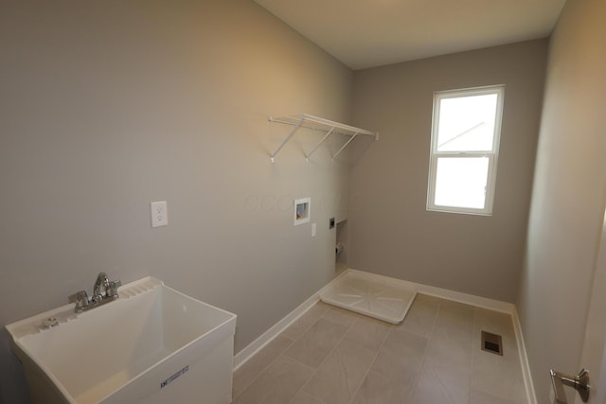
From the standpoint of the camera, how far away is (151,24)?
136cm

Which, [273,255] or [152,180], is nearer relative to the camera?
[152,180]

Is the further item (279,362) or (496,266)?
(496,266)

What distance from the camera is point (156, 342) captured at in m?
1.40

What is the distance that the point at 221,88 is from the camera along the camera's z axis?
5.70 ft

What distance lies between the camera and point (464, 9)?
6.59ft

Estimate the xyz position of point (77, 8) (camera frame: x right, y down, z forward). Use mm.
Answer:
(-885, -757, 1113)

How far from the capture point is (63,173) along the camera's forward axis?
1125 millimetres

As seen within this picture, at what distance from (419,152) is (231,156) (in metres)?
2.15

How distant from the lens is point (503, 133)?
2.68 meters

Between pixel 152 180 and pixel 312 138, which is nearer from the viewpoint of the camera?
pixel 152 180

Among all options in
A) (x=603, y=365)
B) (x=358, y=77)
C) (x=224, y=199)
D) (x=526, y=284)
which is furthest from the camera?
(x=358, y=77)

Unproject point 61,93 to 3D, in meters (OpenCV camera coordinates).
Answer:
(-0.93, -0.42, 1.10)

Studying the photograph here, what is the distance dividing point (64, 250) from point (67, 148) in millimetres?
412

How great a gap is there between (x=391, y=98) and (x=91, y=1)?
9.09 feet

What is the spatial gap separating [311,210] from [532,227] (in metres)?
1.85

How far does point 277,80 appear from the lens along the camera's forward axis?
218 cm

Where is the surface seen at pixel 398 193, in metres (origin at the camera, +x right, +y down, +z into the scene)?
(1.09, -0.10, 3.27)

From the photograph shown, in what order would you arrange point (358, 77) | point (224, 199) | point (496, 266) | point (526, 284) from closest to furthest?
point (224, 199) → point (526, 284) → point (496, 266) → point (358, 77)

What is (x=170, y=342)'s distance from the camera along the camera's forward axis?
140 cm

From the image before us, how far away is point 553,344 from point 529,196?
5.26 feet

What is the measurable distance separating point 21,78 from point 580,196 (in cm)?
229

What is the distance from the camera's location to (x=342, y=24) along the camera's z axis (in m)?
2.24
